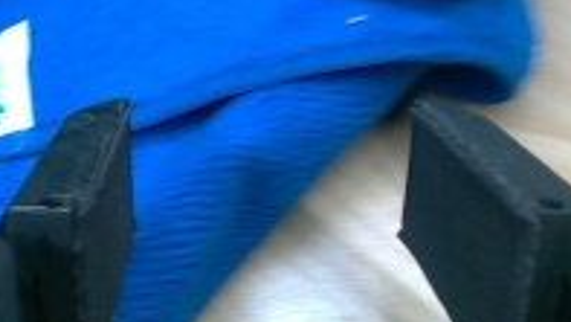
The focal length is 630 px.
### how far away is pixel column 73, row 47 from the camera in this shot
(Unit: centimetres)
15.9 cm

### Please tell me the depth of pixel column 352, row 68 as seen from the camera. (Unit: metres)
0.130 m

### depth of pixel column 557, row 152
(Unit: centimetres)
15.2 cm

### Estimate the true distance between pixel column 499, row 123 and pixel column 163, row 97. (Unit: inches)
3.1 in

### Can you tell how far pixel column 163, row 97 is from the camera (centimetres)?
13.2 cm

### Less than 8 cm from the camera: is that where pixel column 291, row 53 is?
No

